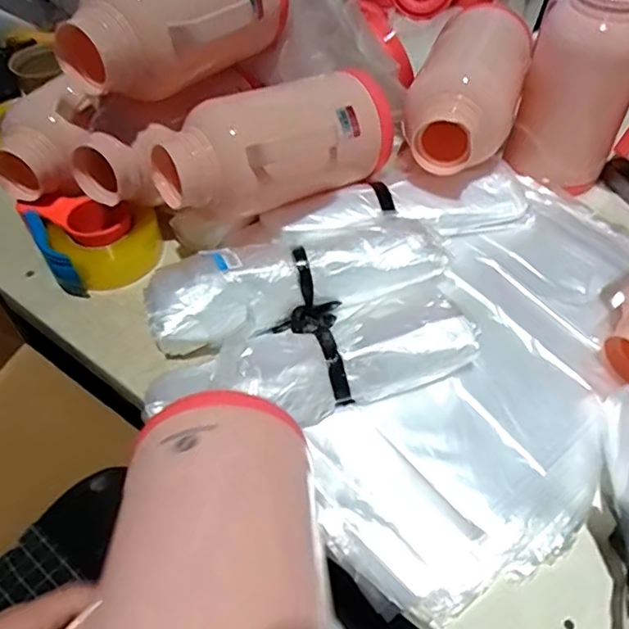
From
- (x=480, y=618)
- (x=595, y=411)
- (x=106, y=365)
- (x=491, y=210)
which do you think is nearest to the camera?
(x=480, y=618)

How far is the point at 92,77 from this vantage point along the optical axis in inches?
23.17

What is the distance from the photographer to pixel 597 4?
624 mm

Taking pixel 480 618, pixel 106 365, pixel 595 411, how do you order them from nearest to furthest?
pixel 480 618 < pixel 595 411 < pixel 106 365

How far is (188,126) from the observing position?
573 millimetres

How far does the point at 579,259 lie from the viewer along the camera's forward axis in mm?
638

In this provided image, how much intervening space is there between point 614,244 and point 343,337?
0.348m

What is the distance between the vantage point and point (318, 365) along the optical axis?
0.509 metres

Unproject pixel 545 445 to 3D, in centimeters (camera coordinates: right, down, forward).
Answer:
(20.6, 11.7, 51.2)

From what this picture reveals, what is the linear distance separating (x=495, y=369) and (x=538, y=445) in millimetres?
81

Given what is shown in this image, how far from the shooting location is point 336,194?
0.643m

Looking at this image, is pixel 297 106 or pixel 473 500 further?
pixel 297 106

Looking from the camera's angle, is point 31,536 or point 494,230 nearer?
point 31,536

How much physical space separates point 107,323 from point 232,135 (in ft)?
0.794

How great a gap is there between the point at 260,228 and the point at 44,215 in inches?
9.24

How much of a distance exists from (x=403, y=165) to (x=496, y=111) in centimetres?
12.3

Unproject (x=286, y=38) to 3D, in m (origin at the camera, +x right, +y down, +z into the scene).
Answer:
(-0.033, -0.325, 0.675)

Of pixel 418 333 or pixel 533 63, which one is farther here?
pixel 533 63

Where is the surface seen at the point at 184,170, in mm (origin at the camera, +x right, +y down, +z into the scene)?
(-127, -140, 561)

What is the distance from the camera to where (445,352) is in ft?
1.739

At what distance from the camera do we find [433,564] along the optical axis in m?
0.469

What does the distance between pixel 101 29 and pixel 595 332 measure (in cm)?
56.3

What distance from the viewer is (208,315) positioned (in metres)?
0.574
